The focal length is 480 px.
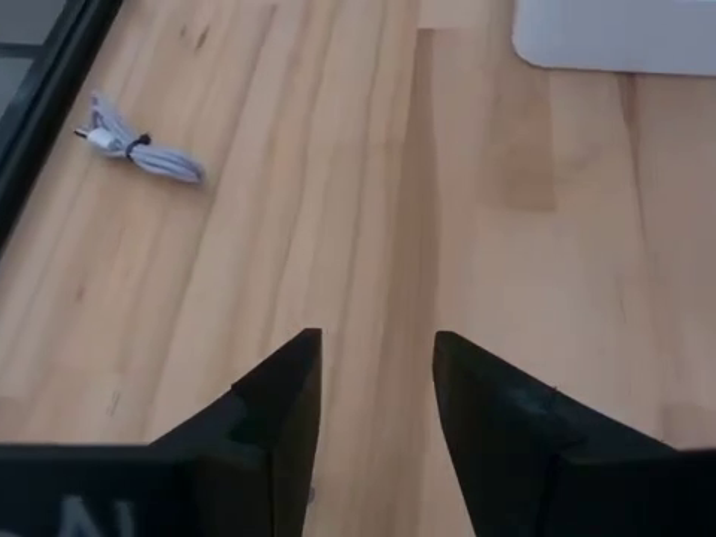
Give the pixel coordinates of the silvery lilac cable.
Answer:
(143, 148)

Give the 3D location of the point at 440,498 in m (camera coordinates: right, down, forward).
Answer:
(0.039, 0.108, 0.226)

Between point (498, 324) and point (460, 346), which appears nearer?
point (460, 346)

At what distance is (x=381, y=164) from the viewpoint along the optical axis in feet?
1.02

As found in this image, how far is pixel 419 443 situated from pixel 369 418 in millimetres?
28

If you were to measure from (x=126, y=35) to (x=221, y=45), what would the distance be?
3.30 inches

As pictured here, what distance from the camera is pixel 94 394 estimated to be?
25.7 centimetres

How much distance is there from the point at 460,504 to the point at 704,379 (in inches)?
5.39

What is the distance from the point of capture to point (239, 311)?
0.27 metres

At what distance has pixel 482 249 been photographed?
28.0cm

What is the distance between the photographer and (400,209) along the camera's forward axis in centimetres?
29.5

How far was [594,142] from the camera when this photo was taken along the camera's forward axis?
0.31 m

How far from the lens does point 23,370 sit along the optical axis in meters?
0.27

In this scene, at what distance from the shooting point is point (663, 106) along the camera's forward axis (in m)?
0.32

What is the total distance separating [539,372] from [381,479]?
0.316 ft

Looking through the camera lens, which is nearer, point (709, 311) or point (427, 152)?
point (709, 311)

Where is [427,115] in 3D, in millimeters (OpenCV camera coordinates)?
(46, -102, 325)

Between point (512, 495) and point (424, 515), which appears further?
point (424, 515)
